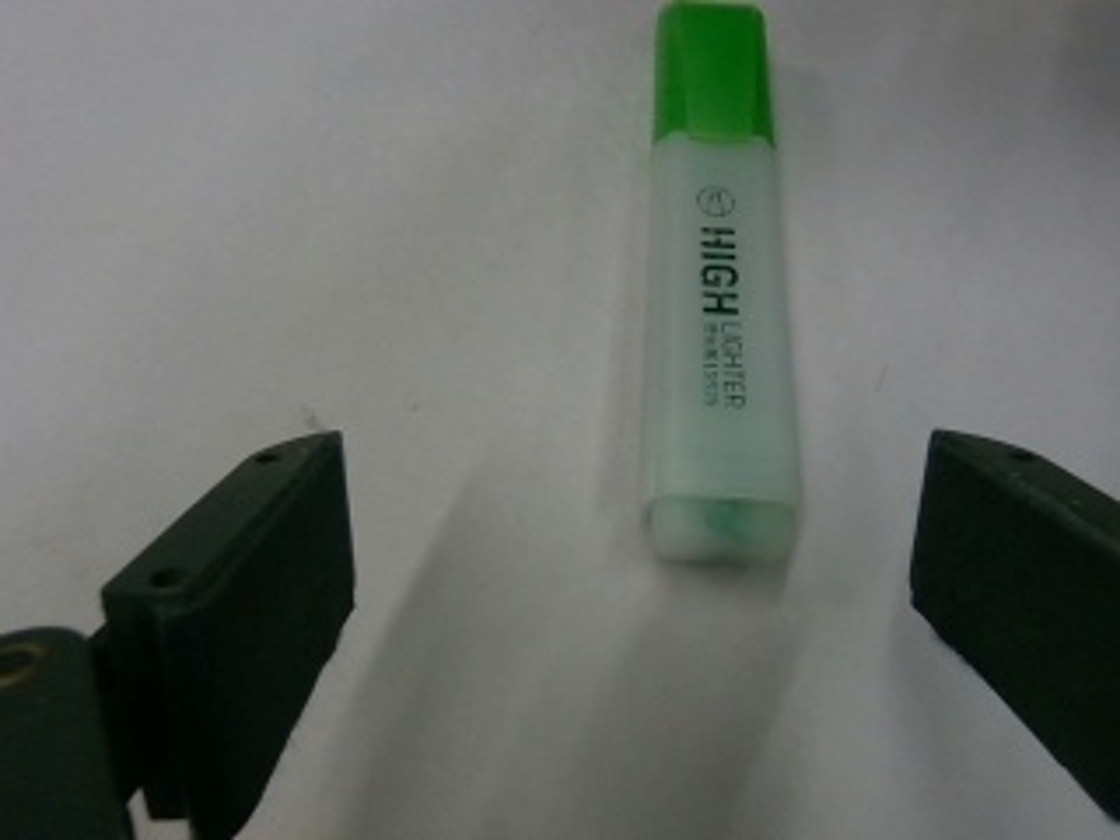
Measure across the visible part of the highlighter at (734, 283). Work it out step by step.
True size ≈ 2.4 cm
Edges: (649, 283), (785, 283)
Size in pixels = 785 - 649 = 136 px
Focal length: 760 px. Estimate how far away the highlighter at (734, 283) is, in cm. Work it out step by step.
Depth = focal length * true size / size in pixels = 760 * 2.4 / 136 = 13.4 cm
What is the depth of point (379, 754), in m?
0.114
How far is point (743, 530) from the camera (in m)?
0.118
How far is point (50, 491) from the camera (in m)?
0.130
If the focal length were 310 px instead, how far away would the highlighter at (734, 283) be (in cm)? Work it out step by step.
Depth = focal length * true size / size in pixels = 310 * 2.4 / 136 = 5.5 cm
